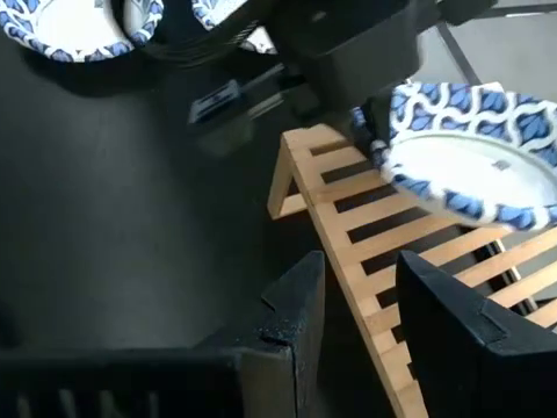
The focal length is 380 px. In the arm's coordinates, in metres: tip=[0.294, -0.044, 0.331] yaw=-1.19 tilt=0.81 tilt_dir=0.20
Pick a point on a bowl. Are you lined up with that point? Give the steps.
Bowl: at (498, 163)
Spot straight below the gripper: (285, 351)
Offset right in the picture ~ 0.155 m
Offset up in the picture ~ 0.138 m
Picture right, in the arm's axes = (cos(yaw), sin(yaw)) = (cos(-1.19), sin(-1.19)) = (0.372, -0.928)
Picture up, in the arm's axes = (-sin(yaw), cos(yaw)) = (0.928, 0.372)
Move = offset right * picture right + offset up * picture up = 0.155 * (0.372, -0.928) + 0.138 * (0.928, 0.372) = (0.186, -0.093) m
New position = tip + move = (0.294, -0.044) + (0.186, -0.093) = (0.480, -0.137) m
Length of the move = sqrt(0.186**2 + (-0.093)**2) = 0.208 m
Lined up (within 0.02 m)? 0.208 >= 0.02, so no
